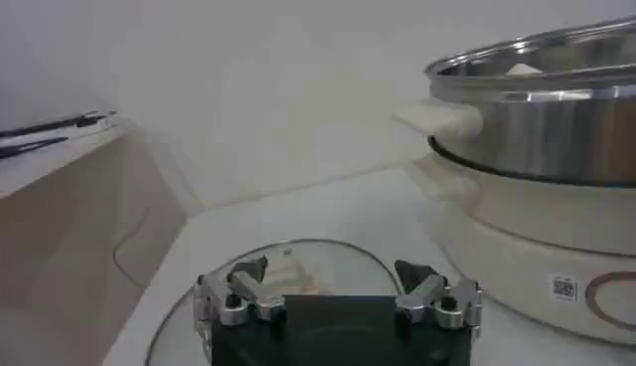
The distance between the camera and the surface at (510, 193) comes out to 0.259 metres.
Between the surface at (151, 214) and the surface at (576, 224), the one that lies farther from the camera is the surface at (151, 214).
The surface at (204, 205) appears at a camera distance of 0.689 metres.
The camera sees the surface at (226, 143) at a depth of 0.642 metres.
